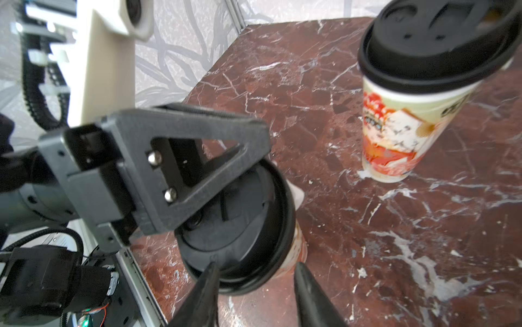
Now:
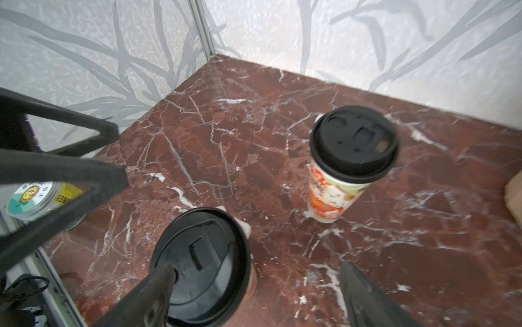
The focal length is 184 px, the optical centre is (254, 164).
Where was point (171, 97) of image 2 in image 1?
[206, 78]
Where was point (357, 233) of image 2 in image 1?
[439, 192]
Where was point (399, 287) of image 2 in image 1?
[519, 263]
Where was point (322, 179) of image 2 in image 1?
[381, 106]
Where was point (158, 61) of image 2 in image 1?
[192, 46]
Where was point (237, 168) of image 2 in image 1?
[274, 134]
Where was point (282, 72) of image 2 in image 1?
[321, 22]
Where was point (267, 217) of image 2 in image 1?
[310, 182]
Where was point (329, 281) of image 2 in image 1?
[399, 252]
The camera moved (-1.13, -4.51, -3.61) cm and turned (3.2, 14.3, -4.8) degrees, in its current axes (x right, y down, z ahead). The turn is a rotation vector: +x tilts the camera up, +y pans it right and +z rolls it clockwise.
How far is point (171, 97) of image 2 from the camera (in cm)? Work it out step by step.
In image 1: (206, 78)
Lens distortion: small, but non-square pixels can throw off triangulation
Estimated depth ~ 59.5 cm
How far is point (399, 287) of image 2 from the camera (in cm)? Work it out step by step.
In image 1: (519, 263)
Lens distortion: small, but non-square pixels can throw off triangulation
Estimated depth ~ 26.5 cm
